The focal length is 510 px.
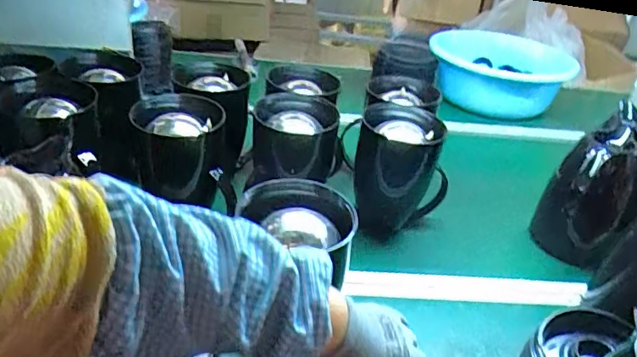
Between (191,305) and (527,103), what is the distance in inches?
48.34

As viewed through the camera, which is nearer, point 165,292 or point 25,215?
point 25,215

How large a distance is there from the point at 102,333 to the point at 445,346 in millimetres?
462

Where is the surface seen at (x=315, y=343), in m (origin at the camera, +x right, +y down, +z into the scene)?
(-0.002, 0.127, 0.392)

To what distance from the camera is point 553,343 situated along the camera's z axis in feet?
2.092

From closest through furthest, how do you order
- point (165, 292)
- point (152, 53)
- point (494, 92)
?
1. point (165, 292)
2. point (152, 53)
3. point (494, 92)

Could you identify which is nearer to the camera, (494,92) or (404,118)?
(404,118)

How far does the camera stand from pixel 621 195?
2.704ft

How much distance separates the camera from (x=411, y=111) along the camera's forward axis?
2.767ft

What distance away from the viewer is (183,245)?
357 mm

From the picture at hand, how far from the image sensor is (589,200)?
827mm

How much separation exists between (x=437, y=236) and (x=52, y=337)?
0.705m

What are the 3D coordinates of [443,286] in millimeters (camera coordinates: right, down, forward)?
(183, 158, 752)

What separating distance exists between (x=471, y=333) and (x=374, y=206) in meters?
0.272

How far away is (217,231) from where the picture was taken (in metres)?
0.383

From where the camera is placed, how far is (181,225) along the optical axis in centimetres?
35.4

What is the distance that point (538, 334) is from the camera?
63.7 centimetres

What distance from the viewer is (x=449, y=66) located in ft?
4.248

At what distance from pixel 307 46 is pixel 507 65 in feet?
3.635

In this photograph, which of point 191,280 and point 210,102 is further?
point 210,102

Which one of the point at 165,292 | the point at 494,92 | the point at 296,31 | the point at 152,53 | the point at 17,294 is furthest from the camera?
the point at 296,31

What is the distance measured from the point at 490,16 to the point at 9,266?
250.8 centimetres

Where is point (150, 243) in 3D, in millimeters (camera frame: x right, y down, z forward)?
(-109, 42, 333)
